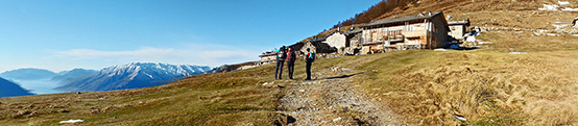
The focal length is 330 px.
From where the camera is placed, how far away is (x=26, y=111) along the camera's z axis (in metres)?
13.4

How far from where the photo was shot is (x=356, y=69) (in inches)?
1135

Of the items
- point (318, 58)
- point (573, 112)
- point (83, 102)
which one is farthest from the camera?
point (318, 58)

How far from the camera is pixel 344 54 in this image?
177 ft

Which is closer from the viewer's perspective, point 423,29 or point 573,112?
point 573,112

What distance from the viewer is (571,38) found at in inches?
2411

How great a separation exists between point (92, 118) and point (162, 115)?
102 inches

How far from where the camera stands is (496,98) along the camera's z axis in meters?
11.6

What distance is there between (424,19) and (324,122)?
55.1 metres

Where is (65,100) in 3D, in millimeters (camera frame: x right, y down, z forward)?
(-11762, 1956, 17692)

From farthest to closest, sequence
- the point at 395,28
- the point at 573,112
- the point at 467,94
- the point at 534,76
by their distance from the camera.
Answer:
the point at 395,28 > the point at 534,76 > the point at 467,94 > the point at 573,112

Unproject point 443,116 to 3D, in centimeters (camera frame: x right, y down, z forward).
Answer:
(476, 162, 1005)

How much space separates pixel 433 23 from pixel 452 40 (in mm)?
15239

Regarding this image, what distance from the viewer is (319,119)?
35.7 feet

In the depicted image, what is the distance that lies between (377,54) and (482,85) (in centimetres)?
3178

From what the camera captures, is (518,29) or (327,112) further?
(518,29)

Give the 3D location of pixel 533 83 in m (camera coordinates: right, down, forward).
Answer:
(9.68, 0.82, 12.83)

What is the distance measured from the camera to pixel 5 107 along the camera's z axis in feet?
48.4

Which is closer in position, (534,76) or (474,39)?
(534,76)

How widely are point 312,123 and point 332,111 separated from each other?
1631mm

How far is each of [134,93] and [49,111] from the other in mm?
7289

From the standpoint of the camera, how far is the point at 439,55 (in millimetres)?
32693

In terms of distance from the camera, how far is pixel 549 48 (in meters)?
46.9
